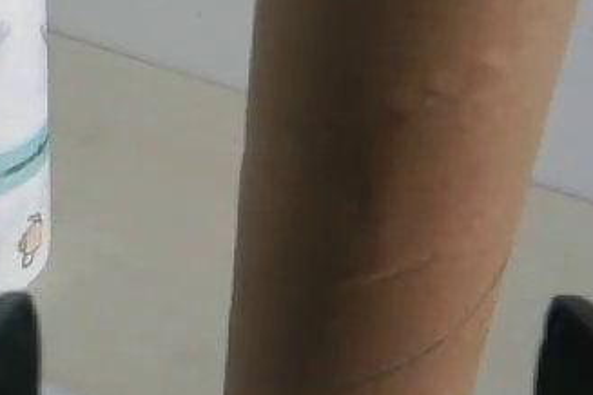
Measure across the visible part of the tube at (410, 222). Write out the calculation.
Physical size ≈ 4.7 cm
Endpoints: (238, 208), (516, 232)
Size in pixels = √((516 - 238)² + (232 - 208)²) = 279 px
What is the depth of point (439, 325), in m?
0.146
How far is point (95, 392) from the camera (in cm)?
37.0
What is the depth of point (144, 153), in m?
0.525
